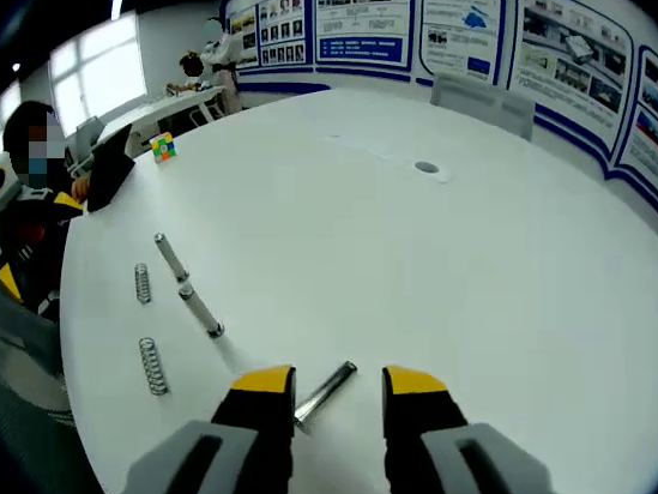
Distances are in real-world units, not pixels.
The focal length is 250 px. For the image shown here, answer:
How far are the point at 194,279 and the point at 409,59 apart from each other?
2.22 metres

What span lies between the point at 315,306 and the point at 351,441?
4.46 inches

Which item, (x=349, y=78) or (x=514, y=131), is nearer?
(x=514, y=131)

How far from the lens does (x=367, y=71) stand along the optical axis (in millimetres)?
1925

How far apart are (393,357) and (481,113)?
0.94 metres

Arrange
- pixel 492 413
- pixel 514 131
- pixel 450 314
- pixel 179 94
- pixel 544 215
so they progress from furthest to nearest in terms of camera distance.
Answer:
1. pixel 179 94
2. pixel 514 131
3. pixel 544 215
4. pixel 450 314
5. pixel 492 413

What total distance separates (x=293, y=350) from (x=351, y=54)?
2582 mm

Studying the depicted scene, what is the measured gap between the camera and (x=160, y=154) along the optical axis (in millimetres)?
479

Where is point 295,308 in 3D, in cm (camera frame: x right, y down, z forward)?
(-2.8, 5.2, 20.8)

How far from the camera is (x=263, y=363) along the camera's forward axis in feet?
0.56

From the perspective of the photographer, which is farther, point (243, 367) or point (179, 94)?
point (179, 94)

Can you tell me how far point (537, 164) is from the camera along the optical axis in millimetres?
451

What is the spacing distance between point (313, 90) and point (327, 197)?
9.134 feet

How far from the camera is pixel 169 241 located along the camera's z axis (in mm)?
277

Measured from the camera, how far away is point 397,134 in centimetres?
50.7

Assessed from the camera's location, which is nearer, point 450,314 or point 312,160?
point 450,314

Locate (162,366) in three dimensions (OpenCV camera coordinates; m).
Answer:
(-0.143, 0.100, 0.164)

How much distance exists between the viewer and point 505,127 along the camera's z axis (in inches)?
27.33

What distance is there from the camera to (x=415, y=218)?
11.39 inches

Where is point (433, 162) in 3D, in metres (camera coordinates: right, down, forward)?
(0.184, -0.151, 0.406)

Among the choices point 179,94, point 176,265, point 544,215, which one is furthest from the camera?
point 179,94

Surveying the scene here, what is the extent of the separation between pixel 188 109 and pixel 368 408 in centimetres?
250.9

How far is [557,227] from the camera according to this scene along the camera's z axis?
0.906 feet
